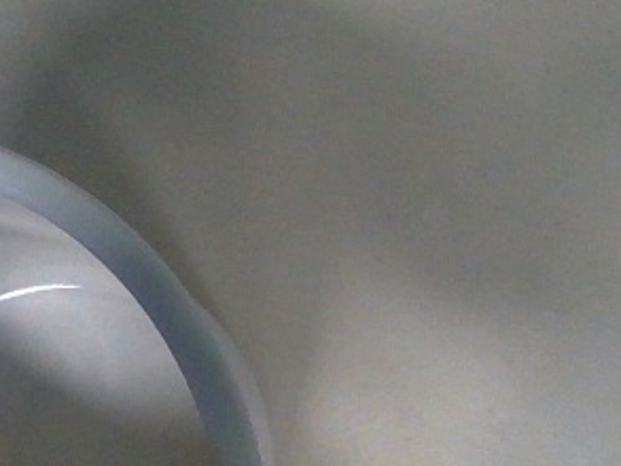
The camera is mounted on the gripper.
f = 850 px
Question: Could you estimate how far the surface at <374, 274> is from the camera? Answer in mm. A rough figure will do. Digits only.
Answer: 174

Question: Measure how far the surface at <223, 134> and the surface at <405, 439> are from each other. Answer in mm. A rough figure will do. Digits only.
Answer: 73

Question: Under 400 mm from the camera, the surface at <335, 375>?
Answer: yes

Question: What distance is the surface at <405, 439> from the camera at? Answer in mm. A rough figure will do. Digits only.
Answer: 167

